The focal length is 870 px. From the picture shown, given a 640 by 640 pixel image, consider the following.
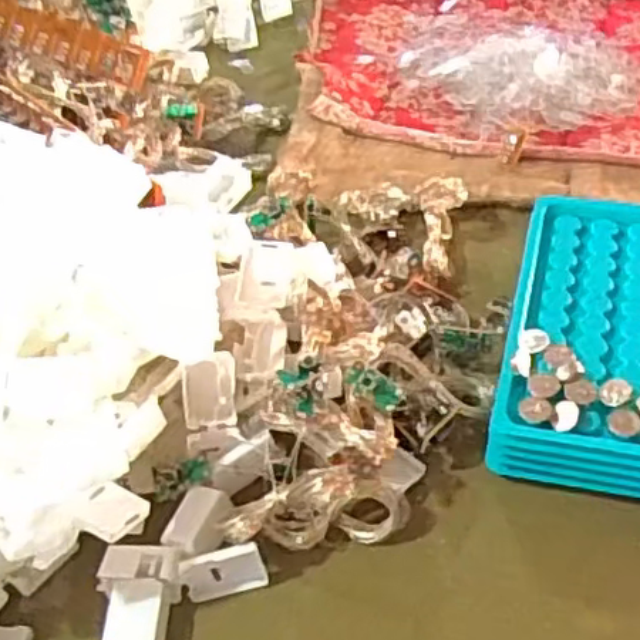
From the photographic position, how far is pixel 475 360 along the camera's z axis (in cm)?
35.9

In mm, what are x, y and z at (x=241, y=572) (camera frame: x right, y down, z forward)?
(-27, 87, 306)

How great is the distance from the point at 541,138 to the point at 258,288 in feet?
0.603

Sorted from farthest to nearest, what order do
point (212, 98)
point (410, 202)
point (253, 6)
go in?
point (253, 6) → point (212, 98) → point (410, 202)

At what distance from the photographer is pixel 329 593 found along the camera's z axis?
11.81 inches

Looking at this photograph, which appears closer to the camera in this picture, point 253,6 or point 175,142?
point 175,142

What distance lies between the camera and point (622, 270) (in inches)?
13.77

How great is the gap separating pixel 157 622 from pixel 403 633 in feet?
0.265

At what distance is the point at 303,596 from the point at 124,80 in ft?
0.860

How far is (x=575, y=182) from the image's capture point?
1.359 feet

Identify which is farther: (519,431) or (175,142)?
(175,142)

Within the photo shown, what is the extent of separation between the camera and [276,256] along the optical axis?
13.60 inches

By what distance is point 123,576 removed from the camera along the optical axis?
0.297m

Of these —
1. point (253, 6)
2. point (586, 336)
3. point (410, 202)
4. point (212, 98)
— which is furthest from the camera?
point (253, 6)

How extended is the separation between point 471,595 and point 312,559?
0.057m

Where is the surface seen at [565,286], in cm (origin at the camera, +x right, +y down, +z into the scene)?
(10.1, -1.4, 34.8)

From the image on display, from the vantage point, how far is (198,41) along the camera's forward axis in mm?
557

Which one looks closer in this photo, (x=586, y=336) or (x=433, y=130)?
(x=586, y=336)

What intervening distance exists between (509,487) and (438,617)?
2.19 inches

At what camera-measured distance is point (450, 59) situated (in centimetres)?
49.7

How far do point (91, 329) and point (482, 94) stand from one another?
0.265 m

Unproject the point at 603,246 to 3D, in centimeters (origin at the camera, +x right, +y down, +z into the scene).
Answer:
(12.1, -3.1, 36.1)

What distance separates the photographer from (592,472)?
0.984 feet
